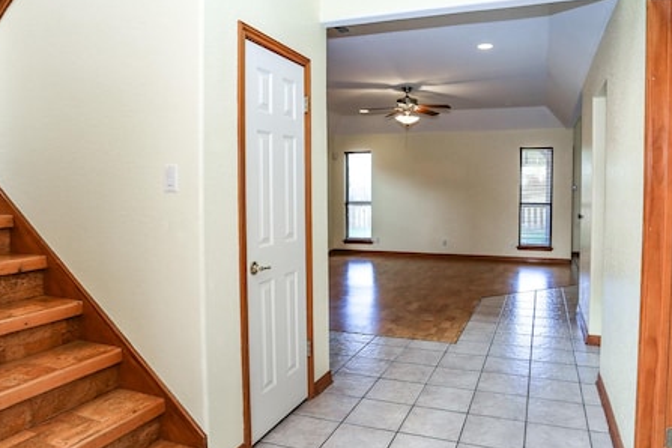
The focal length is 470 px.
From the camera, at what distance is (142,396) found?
88.5 inches

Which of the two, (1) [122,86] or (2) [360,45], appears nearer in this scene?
(1) [122,86]

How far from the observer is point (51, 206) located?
2.52 metres

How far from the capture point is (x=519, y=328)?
4258 mm

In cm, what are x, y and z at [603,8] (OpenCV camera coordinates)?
(156, -126, 254)

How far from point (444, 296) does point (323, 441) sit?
3.49 meters

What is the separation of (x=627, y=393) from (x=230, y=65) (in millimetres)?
2344

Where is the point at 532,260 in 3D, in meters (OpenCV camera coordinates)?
(3.47, 0.65, 7.92)

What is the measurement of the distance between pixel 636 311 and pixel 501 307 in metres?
3.26

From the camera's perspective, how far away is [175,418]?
2.17 m

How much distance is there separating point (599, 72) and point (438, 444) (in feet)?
8.78

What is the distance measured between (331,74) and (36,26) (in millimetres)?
3128

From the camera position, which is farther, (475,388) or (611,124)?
(475,388)

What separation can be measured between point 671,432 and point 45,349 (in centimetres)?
270

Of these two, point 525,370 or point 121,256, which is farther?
point 525,370

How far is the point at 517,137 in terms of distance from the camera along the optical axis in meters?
7.89

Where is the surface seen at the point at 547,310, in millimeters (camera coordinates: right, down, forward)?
(2288, 930, 4849)

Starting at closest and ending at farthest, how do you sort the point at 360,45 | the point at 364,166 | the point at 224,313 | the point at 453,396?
the point at 224,313 < the point at 453,396 < the point at 360,45 < the point at 364,166

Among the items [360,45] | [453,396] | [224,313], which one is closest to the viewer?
[224,313]

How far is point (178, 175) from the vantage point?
81.3 inches

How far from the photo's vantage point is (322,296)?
3.10m

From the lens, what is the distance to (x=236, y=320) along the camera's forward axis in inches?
88.8

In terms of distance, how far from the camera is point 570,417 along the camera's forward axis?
8.42ft
